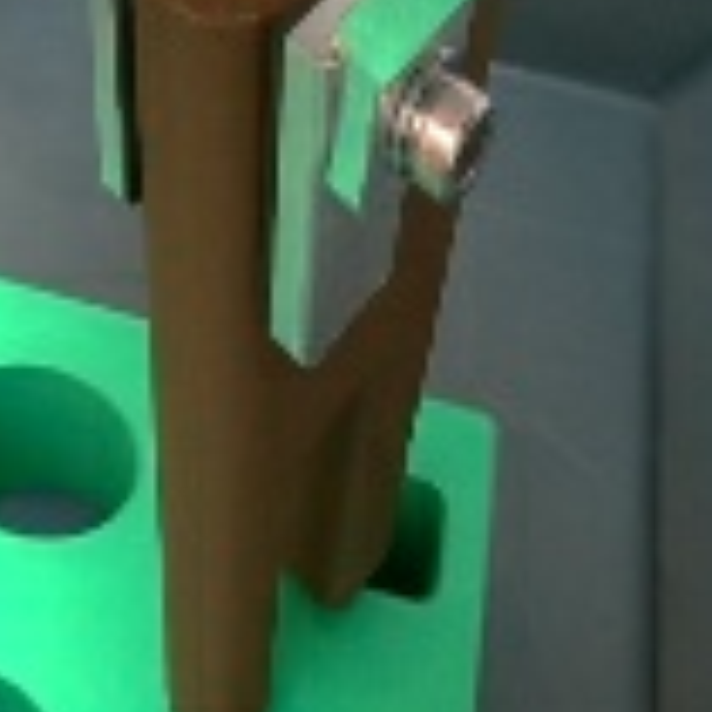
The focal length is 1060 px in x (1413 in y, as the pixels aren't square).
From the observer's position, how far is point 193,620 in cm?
19.2

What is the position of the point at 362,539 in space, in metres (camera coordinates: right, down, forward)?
(0.001, 0.030, 0.230)

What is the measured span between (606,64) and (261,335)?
304mm

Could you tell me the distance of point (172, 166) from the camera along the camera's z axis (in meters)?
0.128

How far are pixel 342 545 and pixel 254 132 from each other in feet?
0.382

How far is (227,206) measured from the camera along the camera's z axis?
13.0 cm

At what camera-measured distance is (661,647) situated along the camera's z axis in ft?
1.032

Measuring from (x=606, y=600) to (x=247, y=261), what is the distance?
0.730 feet

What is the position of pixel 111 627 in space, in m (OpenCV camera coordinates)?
(-0.058, 0.049, 0.247)

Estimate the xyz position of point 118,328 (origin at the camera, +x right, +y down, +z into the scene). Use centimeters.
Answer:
(-6.5, -0.6, 28.4)

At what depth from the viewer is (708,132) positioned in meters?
0.397

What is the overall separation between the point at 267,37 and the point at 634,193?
310 mm

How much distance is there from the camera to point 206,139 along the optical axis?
0.404ft

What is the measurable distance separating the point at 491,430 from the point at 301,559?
6.9 cm

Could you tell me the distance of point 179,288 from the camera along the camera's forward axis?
14.0cm

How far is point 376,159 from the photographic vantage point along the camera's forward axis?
12.0 cm

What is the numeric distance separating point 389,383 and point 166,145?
0.078m

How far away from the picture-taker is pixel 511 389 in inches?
14.15
